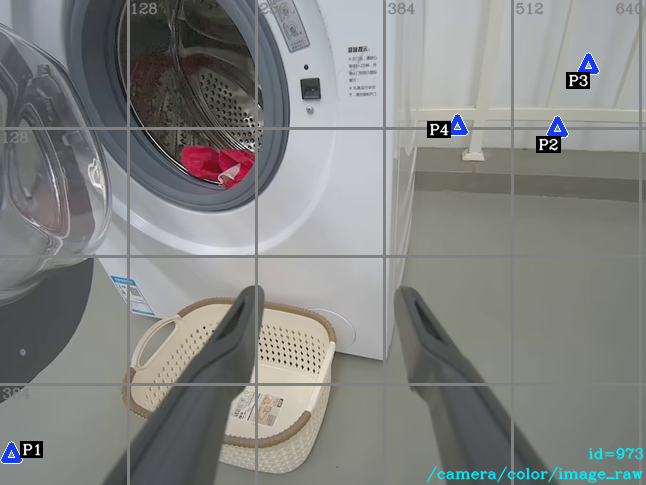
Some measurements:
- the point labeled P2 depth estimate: 119.7 cm.
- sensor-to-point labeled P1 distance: 54.1 cm.
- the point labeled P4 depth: 122.5 cm.
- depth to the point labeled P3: 102.0 cm.
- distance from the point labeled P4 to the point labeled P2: 35.6 cm.
